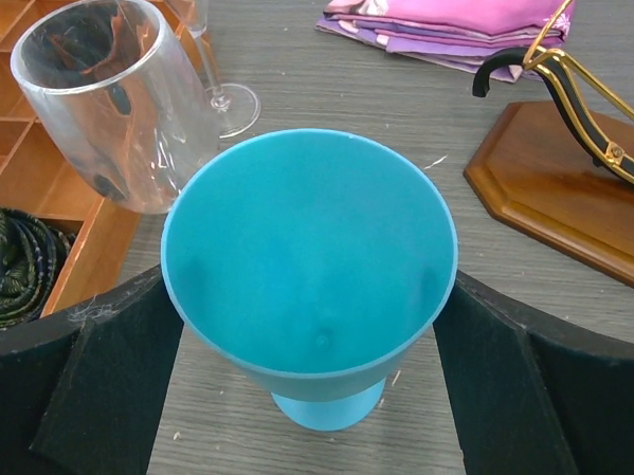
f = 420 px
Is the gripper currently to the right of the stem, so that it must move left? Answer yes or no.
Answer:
Yes.
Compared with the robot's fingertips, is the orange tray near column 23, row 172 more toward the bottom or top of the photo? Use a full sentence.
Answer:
The orange tray near column 23, row 172 is nearer the top of the photo than the robot's fingertips.
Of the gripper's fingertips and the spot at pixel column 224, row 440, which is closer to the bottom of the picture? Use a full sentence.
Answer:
The spot at pixel column 224, row 440 is closer to the bottom edge than the gripper's fingertips.
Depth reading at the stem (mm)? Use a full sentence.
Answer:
The distance between the camera and the stem comes out to 386 mm.
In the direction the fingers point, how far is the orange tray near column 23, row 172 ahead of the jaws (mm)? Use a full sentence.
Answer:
The approach-axis offset between the TCP and the orange tray is 147 mm.
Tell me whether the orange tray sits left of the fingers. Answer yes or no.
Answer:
Yes.
